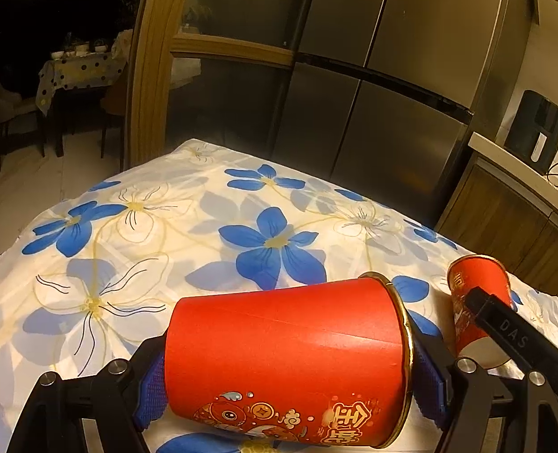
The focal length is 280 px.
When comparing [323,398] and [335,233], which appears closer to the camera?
[323,398]

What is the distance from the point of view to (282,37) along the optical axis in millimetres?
998

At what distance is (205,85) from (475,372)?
1.114 m

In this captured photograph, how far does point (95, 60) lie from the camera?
133.7 cm

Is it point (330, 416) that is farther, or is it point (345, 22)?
point (345, 22)

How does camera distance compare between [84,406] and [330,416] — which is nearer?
[84,406]

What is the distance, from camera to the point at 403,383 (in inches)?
2.95

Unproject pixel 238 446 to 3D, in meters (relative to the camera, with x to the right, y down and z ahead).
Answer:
(-0.022, 0.107, 0.102)

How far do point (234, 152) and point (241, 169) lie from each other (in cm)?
6.9

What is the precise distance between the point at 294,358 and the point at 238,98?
1.158 meters

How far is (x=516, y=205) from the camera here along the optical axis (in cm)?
59.0

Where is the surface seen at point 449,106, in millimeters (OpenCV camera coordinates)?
(450, -331, 588)

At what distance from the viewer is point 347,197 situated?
14.78 inches

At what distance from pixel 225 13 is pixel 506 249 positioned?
1.259 metres

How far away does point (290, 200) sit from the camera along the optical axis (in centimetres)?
31.9

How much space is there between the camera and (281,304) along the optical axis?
9.6 cm

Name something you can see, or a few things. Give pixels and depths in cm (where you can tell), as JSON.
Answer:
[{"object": "steel fridge", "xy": [383, 81], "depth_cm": 71.8}, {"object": "red paper cup", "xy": [285, 350], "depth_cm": 8.2}, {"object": "dining table", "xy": [70, 68]}, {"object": "flowered tablecloth", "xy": [159, 260], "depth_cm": 19.1}]

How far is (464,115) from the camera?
0.565 m
